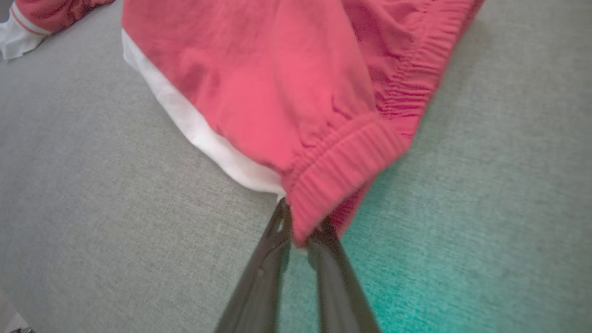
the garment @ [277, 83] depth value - 10.5 cm.
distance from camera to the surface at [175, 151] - 14.9 cm.
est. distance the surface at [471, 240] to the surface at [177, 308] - 14.6 cm.
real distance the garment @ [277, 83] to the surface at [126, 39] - 11.5 cm.
